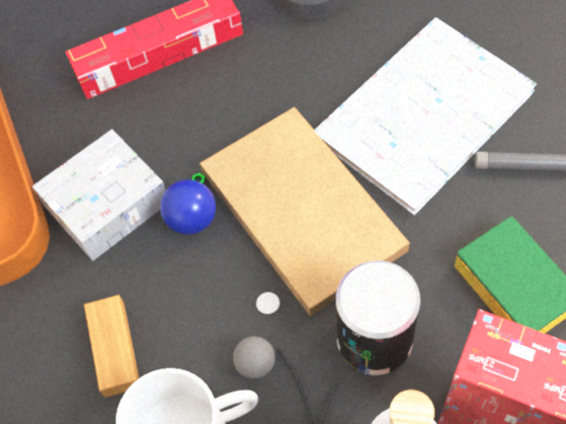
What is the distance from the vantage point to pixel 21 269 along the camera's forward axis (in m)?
0.924

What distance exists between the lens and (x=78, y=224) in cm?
90.6

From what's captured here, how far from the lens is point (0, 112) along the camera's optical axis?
985 mm

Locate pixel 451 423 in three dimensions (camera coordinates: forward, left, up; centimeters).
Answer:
(78.4, -14.9, -18.7)

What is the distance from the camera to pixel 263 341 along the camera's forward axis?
847 mm

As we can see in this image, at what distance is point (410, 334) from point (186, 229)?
25.8 cm

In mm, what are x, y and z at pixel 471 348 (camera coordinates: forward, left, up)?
(687, -146, -106)

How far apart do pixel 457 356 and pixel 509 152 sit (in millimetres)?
244

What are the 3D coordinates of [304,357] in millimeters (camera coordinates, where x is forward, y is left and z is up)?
(871, -21, -143)

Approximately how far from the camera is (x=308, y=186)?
0.938 metres

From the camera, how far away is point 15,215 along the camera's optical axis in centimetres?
96.5

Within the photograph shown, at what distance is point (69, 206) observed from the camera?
3.007 feet

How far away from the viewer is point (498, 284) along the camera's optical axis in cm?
85.8

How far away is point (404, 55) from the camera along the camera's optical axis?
1.020 metres
